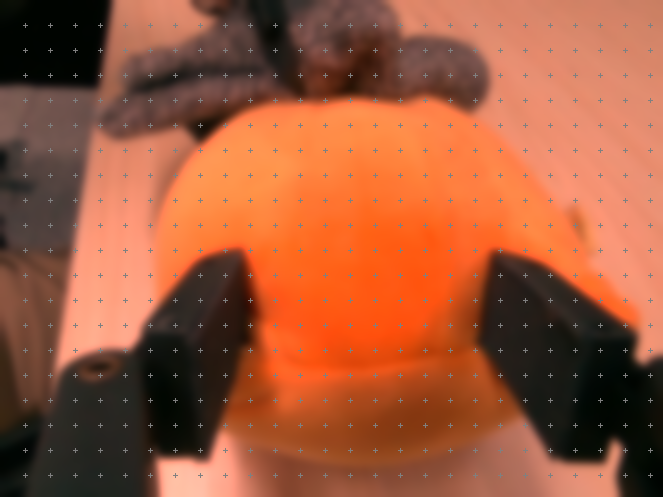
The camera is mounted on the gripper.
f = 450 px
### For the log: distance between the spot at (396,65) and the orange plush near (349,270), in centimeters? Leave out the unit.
7.9

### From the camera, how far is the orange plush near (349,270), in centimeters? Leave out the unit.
9.1

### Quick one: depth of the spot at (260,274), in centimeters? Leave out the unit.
9.5

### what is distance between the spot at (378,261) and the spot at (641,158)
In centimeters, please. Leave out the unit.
26.3

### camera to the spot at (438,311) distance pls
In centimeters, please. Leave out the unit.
9.3

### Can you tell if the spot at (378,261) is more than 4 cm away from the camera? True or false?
True.

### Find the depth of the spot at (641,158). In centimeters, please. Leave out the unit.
27.6

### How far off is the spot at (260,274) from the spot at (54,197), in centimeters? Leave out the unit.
126.9

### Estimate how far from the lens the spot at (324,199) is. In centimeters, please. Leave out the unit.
9.5

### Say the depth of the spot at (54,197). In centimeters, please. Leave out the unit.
114.4

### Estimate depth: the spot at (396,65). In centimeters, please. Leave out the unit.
13.9

